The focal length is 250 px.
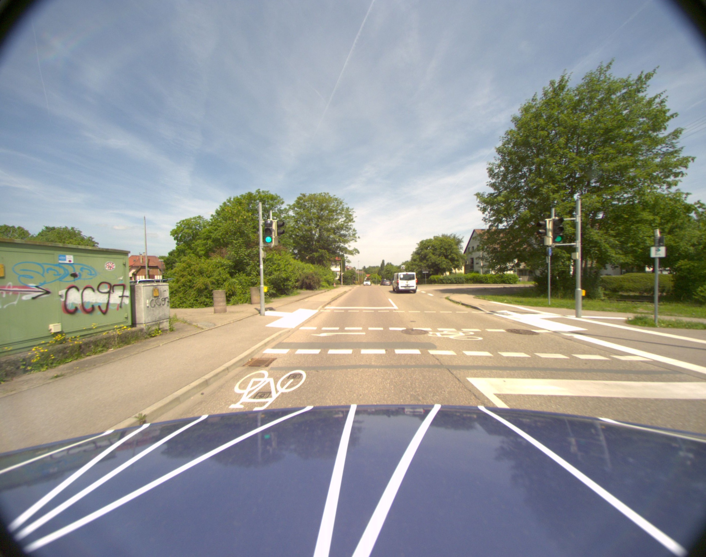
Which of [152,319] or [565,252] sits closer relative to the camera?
[152,319]

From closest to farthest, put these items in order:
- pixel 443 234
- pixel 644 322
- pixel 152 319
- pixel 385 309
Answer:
pixel 152 319, pixel 644 322, pixel 385 309, pixel 443 234

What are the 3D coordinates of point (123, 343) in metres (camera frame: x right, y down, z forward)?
(-5.06, 1.36, 5.44)

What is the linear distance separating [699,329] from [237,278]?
1980 cm

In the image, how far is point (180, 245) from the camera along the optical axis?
55.0m

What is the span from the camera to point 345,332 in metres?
7.45

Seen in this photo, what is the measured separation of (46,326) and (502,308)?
14.3 metres

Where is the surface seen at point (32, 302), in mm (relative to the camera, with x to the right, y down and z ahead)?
(-5388, 357, 4153)

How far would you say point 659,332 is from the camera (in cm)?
669

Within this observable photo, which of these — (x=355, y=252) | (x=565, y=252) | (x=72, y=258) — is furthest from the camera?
(x=355, y=252)

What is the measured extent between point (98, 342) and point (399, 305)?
1207 centimetres

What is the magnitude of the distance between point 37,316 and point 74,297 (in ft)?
1.94

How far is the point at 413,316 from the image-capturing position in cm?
1033

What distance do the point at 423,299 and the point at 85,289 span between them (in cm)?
1646

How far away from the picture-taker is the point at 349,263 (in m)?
40.1

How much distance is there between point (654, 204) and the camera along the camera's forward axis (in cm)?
1497

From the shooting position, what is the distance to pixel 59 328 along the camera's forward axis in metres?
4.51

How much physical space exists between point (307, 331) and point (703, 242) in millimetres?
21021

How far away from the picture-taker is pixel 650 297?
16844 millimetres

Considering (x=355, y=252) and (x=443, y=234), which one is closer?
(x=355, y=252)

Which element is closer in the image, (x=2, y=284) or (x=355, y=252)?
(x=2, y=284)

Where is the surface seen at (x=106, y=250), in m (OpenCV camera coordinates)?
(-64.98, -8.05, 65.09)

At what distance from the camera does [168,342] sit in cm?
621
